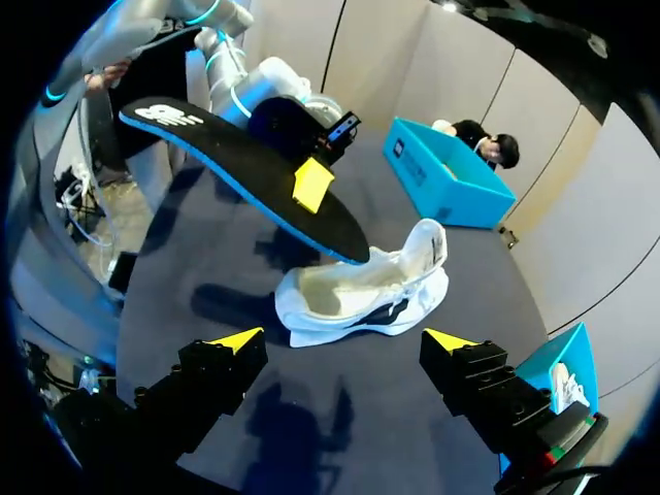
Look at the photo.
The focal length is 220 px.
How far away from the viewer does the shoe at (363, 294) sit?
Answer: The range from the camera to the shoe at (363, 294) is 32.3 centimetres.
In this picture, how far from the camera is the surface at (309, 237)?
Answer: The estimated depth of the surface at (309, 237) from the camera is 12.8 centimetres.
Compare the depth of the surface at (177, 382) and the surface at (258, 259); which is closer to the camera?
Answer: Looking at the surface at (177, 382) and the surface at (258, 259), what sits nearer the lens is the surface at (177, 382).
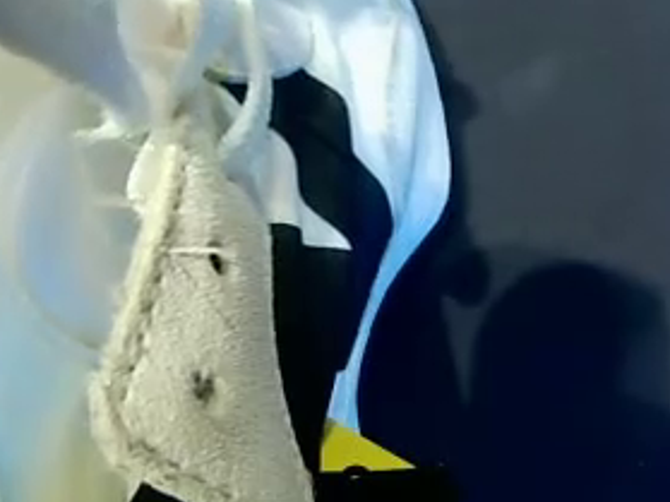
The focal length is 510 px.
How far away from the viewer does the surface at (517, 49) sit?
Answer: The range from the camera to the surface at (517, 49) is 18.1 centimetres.
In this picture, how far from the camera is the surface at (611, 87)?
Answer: The estimated depth of the surface at (611, 87) from the camera is 16.7 centimetres.
